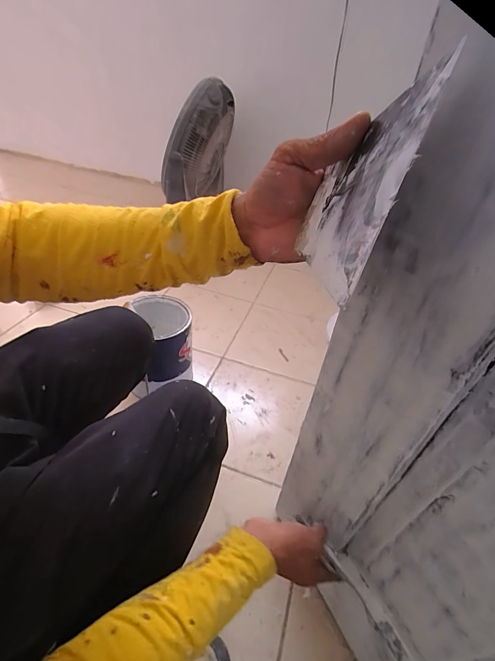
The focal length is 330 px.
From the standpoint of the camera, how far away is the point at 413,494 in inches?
12.89

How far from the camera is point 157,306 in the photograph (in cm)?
83.7

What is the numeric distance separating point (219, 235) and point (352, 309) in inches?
5.64

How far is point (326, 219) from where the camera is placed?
9.39 inches

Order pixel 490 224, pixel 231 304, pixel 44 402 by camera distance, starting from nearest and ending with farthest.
pixel 490 224
pixel 44 402
pixel 231 304

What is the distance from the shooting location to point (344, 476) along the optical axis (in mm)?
387

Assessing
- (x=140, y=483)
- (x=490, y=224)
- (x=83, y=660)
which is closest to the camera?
(x=490, y=224)

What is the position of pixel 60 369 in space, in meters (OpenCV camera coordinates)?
(-0.256, 0.053, 0.450)

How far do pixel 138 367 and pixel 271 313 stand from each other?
29.28 inches

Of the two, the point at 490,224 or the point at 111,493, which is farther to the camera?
the point at 111,493

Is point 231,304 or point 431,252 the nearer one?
point 431,252

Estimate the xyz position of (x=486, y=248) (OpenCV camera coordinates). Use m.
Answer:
(0.142, -0.049, 0.194)

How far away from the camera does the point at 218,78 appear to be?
1387 mm

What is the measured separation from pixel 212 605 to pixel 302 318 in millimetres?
949

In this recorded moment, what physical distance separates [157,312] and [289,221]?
0.633 meters

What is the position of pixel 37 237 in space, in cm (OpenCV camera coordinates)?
(-18.4, -8.1, 28.7)

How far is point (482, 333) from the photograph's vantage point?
0.212 meters

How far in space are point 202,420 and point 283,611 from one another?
0.370 meters

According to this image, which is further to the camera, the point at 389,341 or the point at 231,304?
the point at 231,304

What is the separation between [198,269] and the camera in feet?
0.986

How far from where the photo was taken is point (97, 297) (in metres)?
0.316

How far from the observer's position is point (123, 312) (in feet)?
1.809

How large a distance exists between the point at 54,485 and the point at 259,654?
0.425 m
